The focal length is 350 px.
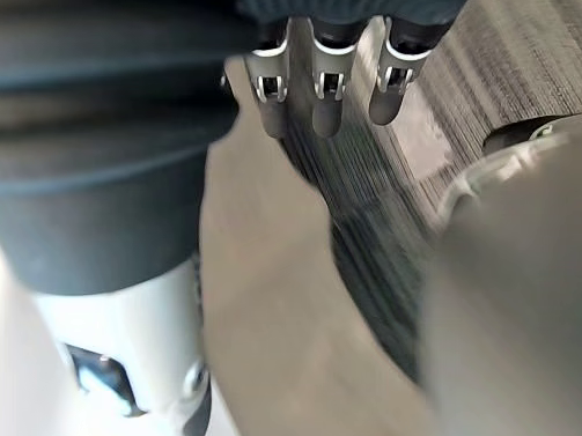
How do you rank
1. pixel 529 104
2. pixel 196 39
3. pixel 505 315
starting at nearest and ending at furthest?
1. pixel 196 39
2. pixel 505 315
3. pixel 529 104

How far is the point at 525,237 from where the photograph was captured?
0.160m

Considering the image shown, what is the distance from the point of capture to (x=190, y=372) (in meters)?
0.082

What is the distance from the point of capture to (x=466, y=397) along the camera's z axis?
0.159 m

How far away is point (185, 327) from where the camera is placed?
0.078 m

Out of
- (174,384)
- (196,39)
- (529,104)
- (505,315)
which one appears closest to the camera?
(196,39)

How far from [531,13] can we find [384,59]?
0.590 m

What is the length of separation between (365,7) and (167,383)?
0.087 metres

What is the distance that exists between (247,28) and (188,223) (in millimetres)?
37

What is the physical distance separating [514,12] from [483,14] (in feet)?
0.152

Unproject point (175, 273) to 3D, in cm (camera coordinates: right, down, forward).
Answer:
(-2.3, 1.1, 7.1)

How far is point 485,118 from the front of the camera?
556mm

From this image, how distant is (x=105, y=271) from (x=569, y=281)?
17.2 cm

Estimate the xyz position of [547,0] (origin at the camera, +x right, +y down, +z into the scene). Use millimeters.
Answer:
(400, -339, 525)

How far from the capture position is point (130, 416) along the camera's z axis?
0.078m

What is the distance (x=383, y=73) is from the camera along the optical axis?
0.136 m

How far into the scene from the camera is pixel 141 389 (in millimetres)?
76

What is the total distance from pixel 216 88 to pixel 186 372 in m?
0.062

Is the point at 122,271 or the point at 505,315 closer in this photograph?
the point at 122,271

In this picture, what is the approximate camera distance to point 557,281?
0.481 ft

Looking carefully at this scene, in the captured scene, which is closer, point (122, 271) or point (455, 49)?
point (122, 271)

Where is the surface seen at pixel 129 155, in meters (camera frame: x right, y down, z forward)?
(-0.024, -0.009, 0.053)

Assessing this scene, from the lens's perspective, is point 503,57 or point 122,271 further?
point 503,57
